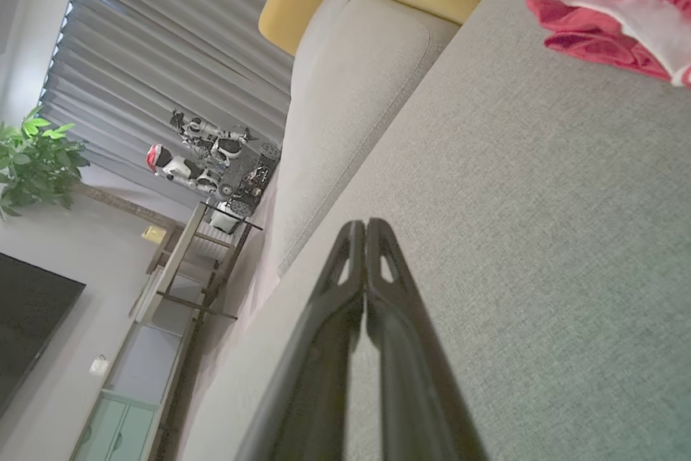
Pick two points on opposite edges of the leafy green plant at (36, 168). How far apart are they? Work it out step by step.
Actual size ~ 67.2 cm
Edges: (17, 126), (52, 204)
Size in pixels = sqrt((52 - 17)**2 + (204 - 126)**2) = 85 px
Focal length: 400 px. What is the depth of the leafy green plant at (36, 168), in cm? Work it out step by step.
Depth = focal length * actual size / size in pixels = 400 * 67.2 / 85 = 316.2 cm
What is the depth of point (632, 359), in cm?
14.3
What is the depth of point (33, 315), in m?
2.444
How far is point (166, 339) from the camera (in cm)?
257.8
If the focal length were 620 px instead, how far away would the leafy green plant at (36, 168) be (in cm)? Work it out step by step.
Depth = focal length * actual size / size in pixels = 620 * 67.2 / 85 = 490.2 cm
